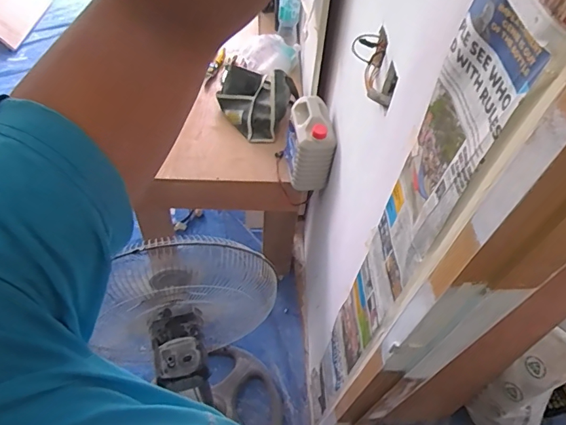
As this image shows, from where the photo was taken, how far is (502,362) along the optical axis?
1.208m

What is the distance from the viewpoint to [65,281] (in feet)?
0.737

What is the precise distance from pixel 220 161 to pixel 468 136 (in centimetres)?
101.0

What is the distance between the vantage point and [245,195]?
139.7cm

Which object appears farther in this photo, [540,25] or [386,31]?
[386,31]

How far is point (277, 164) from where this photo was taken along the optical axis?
1372 millimetres

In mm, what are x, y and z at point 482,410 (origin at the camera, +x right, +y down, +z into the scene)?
(631, 624, 1372)

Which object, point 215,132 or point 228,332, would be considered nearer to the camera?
point 228,332

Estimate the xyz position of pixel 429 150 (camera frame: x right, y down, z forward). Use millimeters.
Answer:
(186, -79, 551)

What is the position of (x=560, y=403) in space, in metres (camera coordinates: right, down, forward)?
(0.938, 0.644, 1.468)

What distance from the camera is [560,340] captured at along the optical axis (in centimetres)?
105.3

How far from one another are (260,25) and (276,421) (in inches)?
58.42

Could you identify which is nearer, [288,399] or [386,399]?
[386,399]

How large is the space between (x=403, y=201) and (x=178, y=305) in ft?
1.645

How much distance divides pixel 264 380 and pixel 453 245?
122.9 cm

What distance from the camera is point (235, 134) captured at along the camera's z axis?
1443mm

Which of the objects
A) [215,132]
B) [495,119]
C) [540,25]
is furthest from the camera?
[215,132]

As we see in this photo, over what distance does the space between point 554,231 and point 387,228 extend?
1.055 feet

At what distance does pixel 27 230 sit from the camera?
0.209 meters

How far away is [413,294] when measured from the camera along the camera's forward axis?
603mm

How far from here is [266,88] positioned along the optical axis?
1.433m

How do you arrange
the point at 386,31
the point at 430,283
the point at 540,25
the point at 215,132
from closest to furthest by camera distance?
the point at 540,25, the point at 430,283, the point at 386,31, the point at 215,132

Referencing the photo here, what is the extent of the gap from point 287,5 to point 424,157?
1.246 metres
